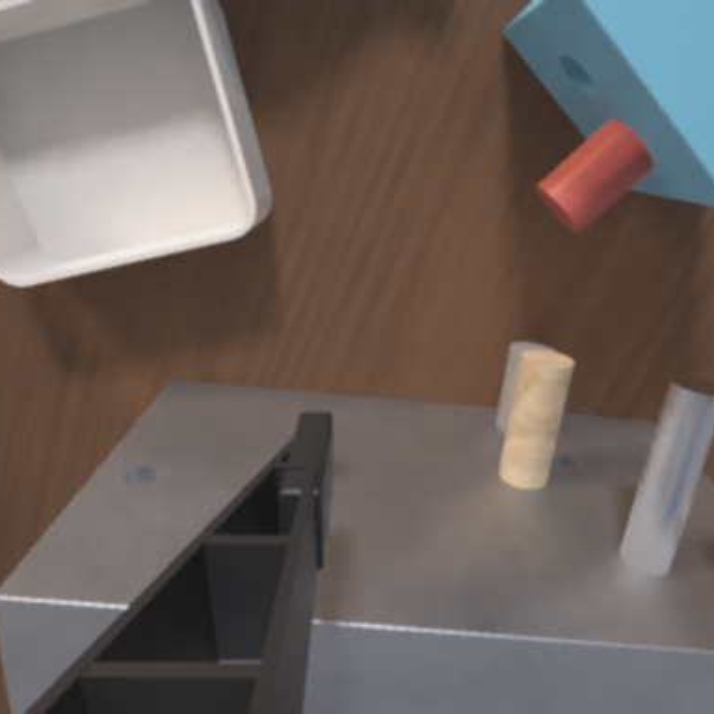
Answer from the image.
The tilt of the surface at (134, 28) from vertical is 90°.
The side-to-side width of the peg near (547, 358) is 0.7 inches.
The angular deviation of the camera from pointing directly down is 21°.
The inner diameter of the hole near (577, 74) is 0.6 inches.
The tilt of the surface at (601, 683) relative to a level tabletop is 0°.
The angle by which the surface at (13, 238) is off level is 90°.
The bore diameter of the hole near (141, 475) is 0.4 inches.
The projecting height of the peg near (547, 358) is 1.8 inches.
